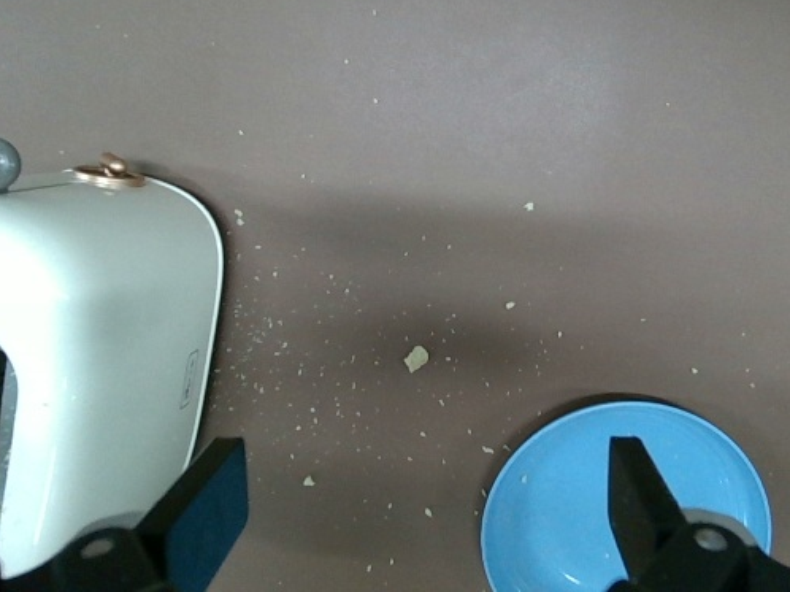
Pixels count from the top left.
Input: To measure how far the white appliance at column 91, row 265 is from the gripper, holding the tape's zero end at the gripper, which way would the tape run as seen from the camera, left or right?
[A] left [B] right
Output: A
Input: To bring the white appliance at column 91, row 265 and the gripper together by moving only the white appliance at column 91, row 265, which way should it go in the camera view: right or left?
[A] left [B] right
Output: B
